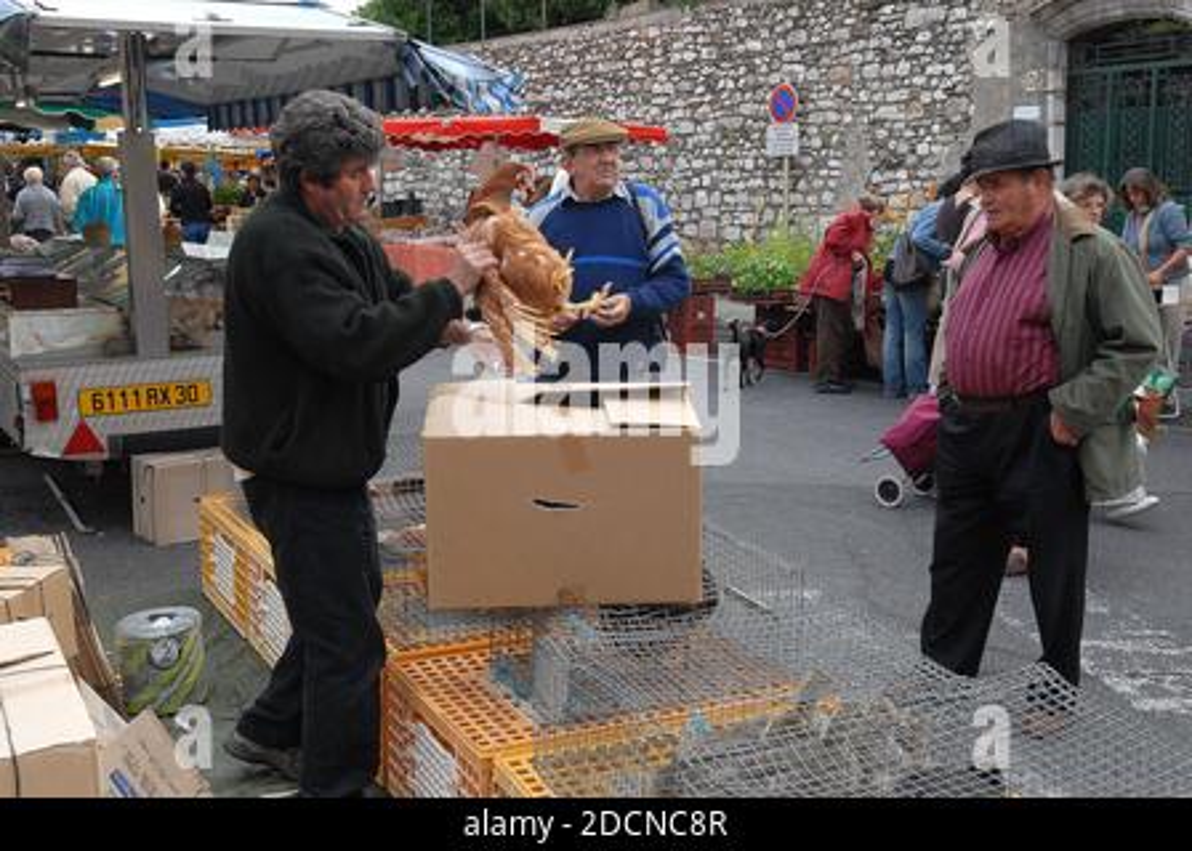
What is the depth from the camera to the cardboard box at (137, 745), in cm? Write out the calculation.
Opposite edges: (79, 680), (209, 796)
Real size across the line of sight ≈ 42.6 cm
Size in the image = √((209 − 79)² + (796 − 680)²) = 174 px
Focal length ≈ 1250 px
Depth = focal length × real size / size in the image = 1250 × 42.6 / 174 = 306.0 cm
